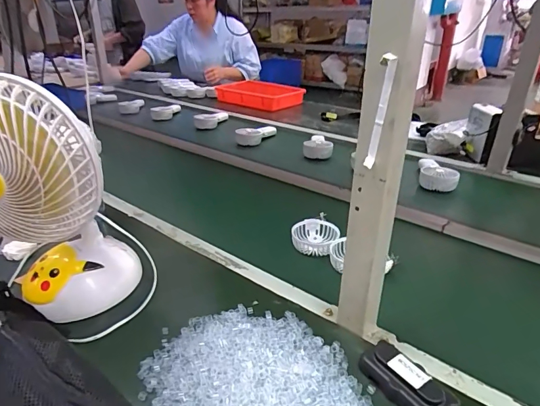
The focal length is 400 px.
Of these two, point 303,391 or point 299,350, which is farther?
point 299,350

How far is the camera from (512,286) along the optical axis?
0.705 metres

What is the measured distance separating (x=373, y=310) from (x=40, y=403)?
1.314 ft

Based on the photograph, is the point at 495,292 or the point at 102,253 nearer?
the point at 102,253

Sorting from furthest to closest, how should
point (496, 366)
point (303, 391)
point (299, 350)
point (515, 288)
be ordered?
1. point (515, 288)
2. point (496, 366)
3. point (299, 350)
4. point (303, 391)

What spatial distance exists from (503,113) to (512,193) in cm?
20.7

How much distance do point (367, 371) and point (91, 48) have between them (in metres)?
2.250

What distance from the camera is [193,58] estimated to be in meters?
2.178

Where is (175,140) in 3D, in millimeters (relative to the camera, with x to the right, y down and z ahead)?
(-321, -212, 1334)

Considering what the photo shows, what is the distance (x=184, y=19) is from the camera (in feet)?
6.730

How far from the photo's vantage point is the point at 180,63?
225.4cm

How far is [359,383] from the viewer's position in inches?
18.21

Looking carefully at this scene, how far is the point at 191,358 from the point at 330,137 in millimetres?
957

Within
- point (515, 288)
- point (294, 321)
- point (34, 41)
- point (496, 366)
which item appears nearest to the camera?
point (294, 321)

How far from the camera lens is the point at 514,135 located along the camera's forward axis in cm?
104.4

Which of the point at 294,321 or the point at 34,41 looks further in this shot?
the point at 34,41

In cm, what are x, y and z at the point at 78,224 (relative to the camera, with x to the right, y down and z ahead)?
(-24.3, 2.7, 49.1)

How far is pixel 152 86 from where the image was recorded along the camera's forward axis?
213.7 centimetres

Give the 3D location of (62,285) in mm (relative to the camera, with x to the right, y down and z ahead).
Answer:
(-299, 118, 554)

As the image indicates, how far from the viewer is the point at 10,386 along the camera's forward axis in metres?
0.394

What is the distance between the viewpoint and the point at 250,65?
2062 mm

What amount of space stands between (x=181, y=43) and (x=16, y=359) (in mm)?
1974

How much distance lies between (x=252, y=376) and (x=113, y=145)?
1.108 m
